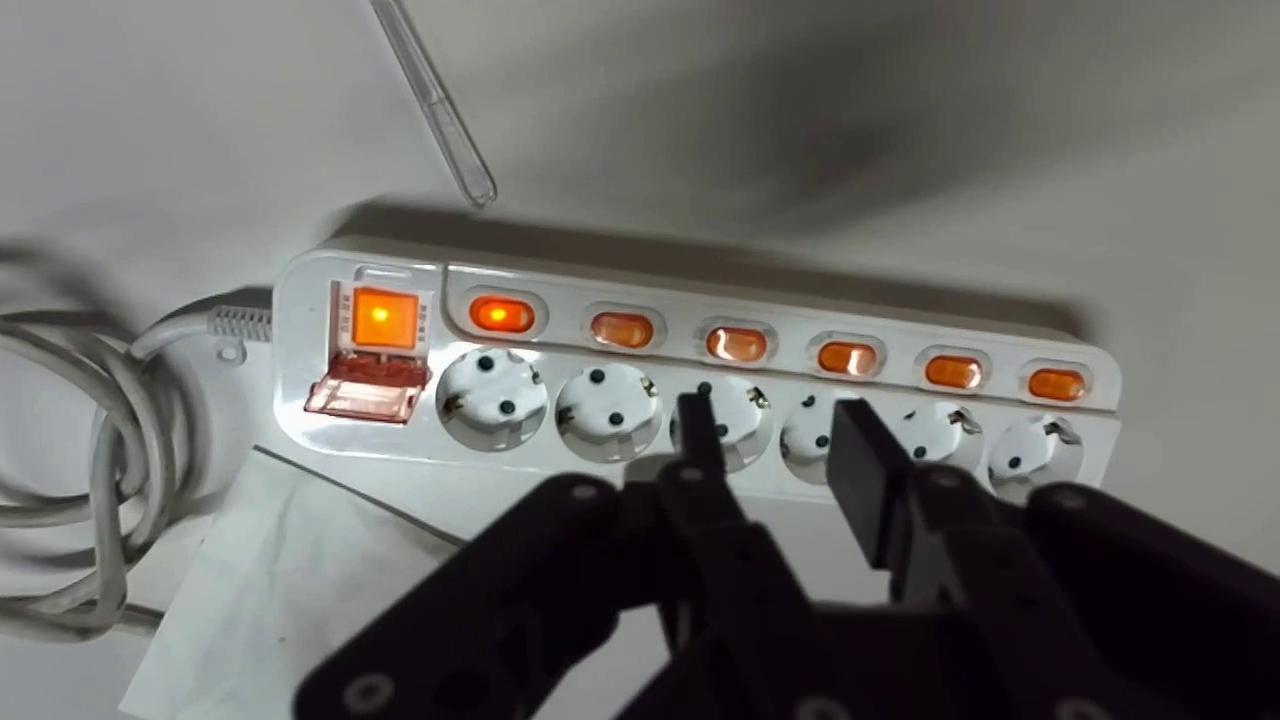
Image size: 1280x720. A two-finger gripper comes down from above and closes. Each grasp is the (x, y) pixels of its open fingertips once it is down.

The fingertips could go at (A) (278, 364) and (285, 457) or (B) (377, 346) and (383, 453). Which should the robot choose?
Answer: B

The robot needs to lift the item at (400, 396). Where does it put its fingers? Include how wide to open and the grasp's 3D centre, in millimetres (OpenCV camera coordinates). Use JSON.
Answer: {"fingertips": [[357, 352], [362, 445]], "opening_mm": 32, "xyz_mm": [-96, 12, 249]}

